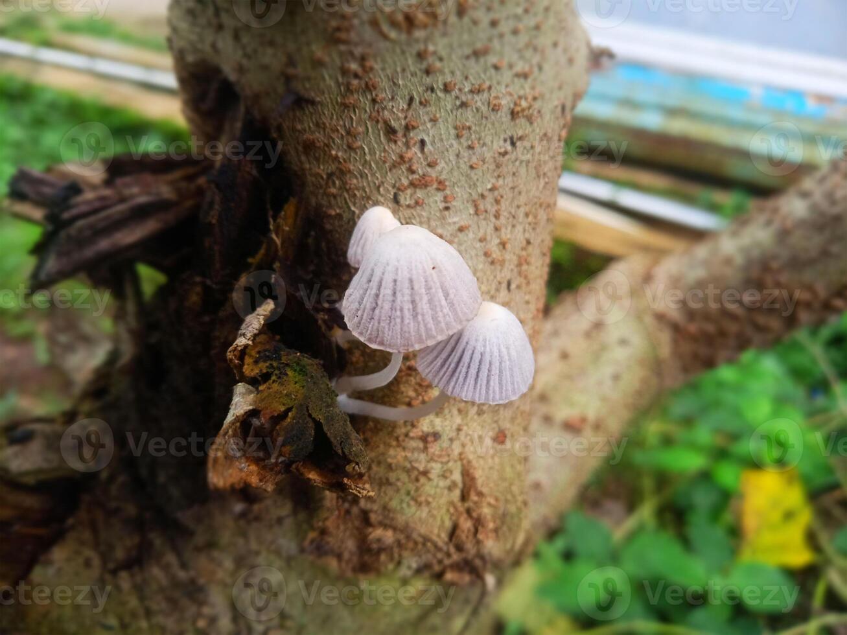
Would you mind estimating how wide the small mushroom cluster is (cm)? Answer: 2.4cm.
Let's figure out how wide the mushroom cap near [411, 291] is. [cm] Answer: 1.4cm.
Now find how far the mushroom cap near [411, 291] is from the small mushroom cluster near [427, 321]. [cm] Answer: 0.4cm.
Roughly how long would you say the white mushroom near [468, 367] is (cm)? Answer: 2.2cm.
